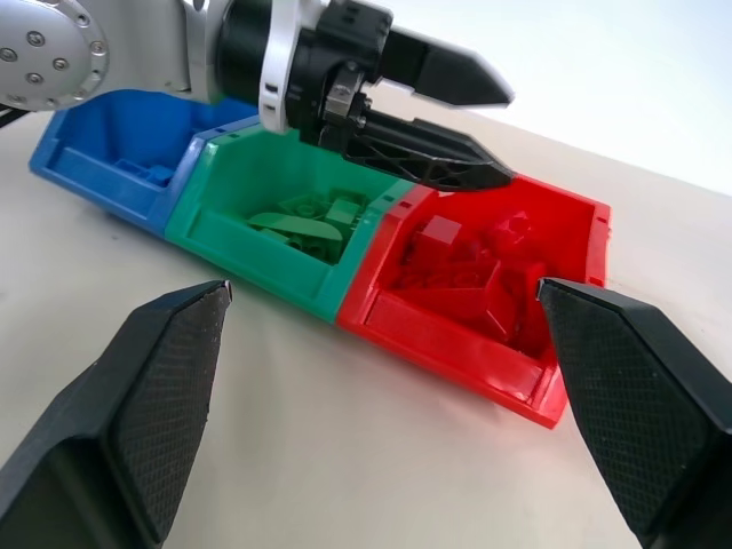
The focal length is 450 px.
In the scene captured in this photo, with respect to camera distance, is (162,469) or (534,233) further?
(534,233)

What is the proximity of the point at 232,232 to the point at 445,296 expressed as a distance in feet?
0.41

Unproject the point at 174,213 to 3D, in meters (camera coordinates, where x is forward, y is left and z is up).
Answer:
(0.267, 0.110, 0.035)

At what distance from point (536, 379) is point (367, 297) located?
0.09 meters

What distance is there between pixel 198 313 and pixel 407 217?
183mm

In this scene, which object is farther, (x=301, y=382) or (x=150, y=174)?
(x=150, y=174)

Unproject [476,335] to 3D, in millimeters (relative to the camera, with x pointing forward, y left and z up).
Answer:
(232, -60, -32)

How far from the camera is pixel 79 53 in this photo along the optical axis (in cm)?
17.0

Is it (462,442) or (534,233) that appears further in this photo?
(534,233)

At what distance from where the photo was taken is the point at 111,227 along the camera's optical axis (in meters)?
0.31

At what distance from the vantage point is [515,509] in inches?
7.75

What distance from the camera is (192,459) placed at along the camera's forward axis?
0.263 feet

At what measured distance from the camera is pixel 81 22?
0.16 metres

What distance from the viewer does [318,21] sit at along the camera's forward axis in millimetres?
184

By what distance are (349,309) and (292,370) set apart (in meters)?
0.04

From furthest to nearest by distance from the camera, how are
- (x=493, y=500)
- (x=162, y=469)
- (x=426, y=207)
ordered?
(x=426, y=207)
(x=493, y=500)
(x=162, y=469)

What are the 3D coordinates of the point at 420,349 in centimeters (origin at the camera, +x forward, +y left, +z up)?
(23.7, -3.2, -4.0)

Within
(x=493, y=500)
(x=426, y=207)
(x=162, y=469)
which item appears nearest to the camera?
(x=162, y=469)

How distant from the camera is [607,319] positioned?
0.248ft

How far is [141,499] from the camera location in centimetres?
6.2

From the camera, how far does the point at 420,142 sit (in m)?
0.20

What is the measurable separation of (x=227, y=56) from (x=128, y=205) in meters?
0.13

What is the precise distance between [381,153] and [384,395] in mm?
121
